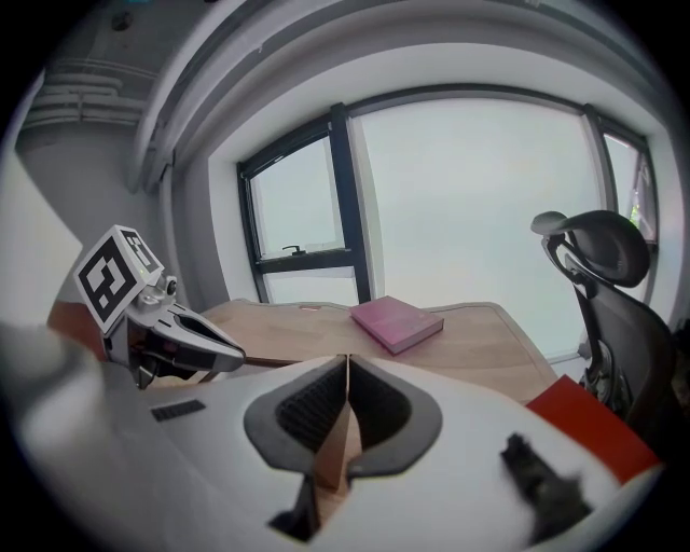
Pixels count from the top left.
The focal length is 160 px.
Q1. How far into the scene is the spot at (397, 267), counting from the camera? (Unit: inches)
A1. About 35.7 inches.

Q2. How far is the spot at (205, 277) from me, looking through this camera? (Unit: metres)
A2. The spot at (205, 277) sits about 1.137 metres away.

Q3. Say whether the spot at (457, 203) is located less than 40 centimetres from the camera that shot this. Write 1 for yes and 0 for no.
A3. 0

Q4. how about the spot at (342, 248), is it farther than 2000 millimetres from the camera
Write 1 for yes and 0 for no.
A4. 0

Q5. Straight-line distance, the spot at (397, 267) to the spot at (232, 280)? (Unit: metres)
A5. I get 1.151 metres.

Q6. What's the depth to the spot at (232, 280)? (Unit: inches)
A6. That's 41.7 inches.

